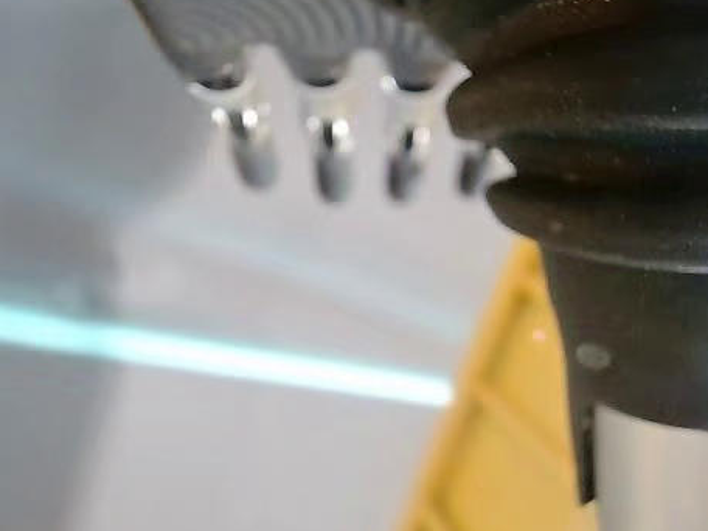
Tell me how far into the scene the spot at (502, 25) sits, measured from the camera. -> 2.2 inches
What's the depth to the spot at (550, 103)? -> 2.1 inches
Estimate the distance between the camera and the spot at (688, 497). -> 4.1 inches
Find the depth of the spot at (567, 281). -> 3.0 inches
